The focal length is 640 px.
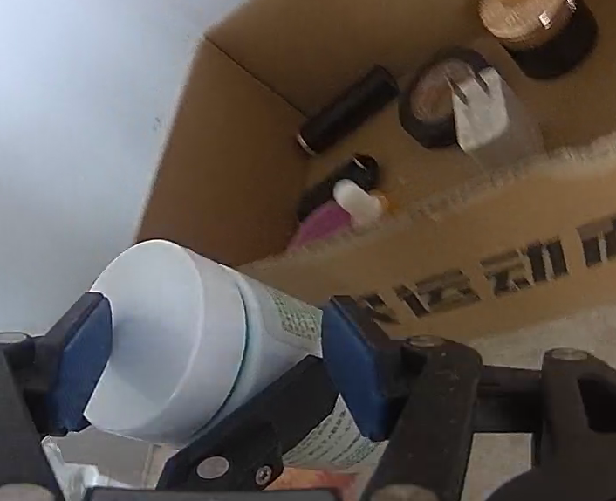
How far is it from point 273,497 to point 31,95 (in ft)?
3.60

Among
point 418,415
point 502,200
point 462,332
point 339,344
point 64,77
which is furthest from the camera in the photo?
point 64,77

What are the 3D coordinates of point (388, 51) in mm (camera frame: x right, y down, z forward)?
(57, -134, 431)

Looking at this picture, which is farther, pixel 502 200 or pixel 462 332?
pixel 462 332

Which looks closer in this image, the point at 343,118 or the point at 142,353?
the point at 142,353

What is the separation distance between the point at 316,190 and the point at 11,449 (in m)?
0.38

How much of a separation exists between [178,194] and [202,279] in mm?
251

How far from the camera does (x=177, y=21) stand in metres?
1.31

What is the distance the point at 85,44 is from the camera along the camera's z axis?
3.666 ft

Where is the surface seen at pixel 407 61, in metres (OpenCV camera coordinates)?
(0.071, -0.128, 0.435)

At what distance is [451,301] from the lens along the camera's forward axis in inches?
10.82

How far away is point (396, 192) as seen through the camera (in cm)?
40.2

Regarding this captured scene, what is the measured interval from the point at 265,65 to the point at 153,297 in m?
0.34

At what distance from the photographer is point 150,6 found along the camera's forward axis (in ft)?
4.12

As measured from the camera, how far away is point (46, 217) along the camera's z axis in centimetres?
99.6

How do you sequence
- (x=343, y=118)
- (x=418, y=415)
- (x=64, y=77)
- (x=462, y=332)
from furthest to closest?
(x=64, y=77)
(x=343, y=118)
(x=462, y=332)
(x=418, y=415)

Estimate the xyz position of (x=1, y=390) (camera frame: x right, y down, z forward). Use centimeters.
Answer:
(-4.0, 2.0, 7.8)

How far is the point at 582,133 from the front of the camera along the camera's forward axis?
0.32 meters

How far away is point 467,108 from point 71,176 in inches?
34.38

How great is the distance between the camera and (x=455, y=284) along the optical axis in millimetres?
260

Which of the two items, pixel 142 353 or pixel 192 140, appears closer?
pixel 142 353

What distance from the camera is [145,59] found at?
1217 millimetres

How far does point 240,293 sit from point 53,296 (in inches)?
36.13
